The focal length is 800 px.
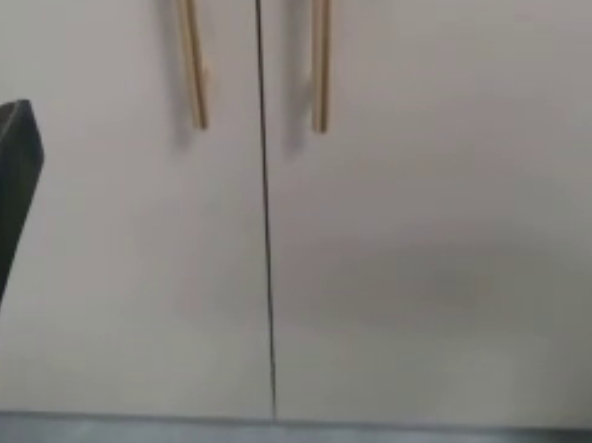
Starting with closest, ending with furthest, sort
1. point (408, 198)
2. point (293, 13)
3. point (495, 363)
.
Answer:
point (293, 13), point (408, 198), point (495, 363)

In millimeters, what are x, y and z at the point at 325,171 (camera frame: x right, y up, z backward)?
(20, 37, -572)

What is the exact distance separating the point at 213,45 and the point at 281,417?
486 millimetres

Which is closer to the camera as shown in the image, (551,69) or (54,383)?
(551,69)

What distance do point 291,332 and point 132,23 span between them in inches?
13.92

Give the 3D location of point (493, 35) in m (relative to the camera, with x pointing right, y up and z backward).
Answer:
(0.117, 0.112, -0.472)

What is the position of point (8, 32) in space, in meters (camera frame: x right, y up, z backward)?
(-0.180, 0.118, -0.488)

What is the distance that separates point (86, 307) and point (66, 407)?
17.9 cm

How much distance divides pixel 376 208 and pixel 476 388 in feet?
0.93

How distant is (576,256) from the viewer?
0.63 m

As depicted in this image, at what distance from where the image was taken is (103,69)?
0.51 metres

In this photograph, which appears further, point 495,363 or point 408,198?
point 495,363

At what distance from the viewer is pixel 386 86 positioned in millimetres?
507

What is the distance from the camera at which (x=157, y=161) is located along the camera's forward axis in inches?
22.47

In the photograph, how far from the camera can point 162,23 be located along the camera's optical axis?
0.48 m

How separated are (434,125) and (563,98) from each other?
0.273 feet

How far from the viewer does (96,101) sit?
529mm

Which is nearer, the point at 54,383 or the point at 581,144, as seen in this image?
the point at 581,144

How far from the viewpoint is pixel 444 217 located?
60.6cm

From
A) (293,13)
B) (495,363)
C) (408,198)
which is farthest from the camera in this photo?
(495,363)

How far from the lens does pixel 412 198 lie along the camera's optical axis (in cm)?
59.0

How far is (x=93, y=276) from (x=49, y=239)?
0.173 feet

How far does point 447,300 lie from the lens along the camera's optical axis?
689 millimetres
